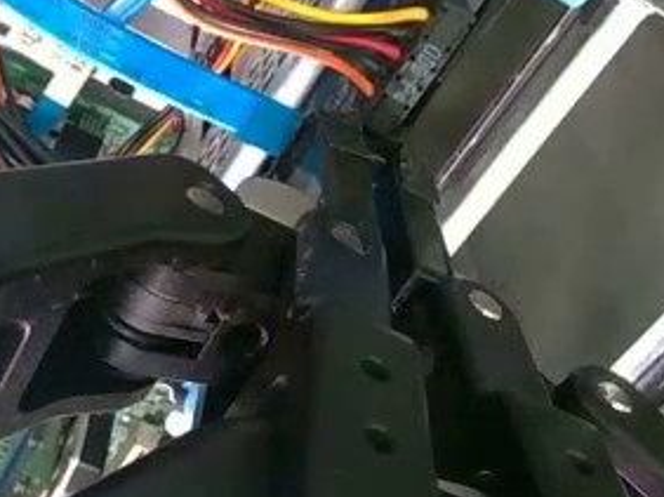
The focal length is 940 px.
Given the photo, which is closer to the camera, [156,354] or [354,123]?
[156,354]

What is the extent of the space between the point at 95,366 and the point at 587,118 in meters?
0.20

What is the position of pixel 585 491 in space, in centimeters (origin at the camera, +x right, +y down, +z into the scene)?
(2.4, 2.3, 9.0)

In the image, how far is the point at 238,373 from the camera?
0.11m

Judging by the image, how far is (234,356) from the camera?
4.38 inches

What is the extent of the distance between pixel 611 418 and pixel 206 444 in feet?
0.18

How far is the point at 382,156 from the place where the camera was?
0.515 ft

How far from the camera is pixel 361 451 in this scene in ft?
0.26

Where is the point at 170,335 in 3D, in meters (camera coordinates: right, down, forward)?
(-0.019, 0.010, 0.109)

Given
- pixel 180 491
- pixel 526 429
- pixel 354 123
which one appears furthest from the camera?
pixel 354 123

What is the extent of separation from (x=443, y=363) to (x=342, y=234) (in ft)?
0.07

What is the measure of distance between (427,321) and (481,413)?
0.074 ft

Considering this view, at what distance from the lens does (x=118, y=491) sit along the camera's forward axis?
7.3 centimetres

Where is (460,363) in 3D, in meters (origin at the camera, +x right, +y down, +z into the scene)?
(0.015, 0.014, 0.115)

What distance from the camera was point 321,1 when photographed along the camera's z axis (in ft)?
0.56

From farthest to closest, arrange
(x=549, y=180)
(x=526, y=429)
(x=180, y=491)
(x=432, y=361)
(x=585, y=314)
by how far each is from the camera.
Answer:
(x=549, y=180), (x=585, y=314), (x=432, y=361), (x=526, y=429), (x=180, y=491)

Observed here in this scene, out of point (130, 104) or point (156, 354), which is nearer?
point (156, 354)

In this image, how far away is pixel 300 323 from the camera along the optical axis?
3.77 inches

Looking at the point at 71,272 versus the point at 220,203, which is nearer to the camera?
the point at 71,272

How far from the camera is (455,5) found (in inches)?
5.82

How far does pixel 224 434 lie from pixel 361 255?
0.126 ft

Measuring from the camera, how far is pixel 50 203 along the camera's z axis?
0.309 ft
